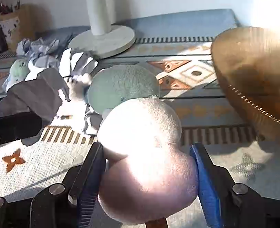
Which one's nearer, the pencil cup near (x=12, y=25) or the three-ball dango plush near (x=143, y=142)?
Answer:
The three-ball dango plush
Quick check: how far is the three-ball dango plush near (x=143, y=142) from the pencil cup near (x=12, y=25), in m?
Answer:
0.550 m
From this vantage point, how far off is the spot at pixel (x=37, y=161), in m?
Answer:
0.255 m
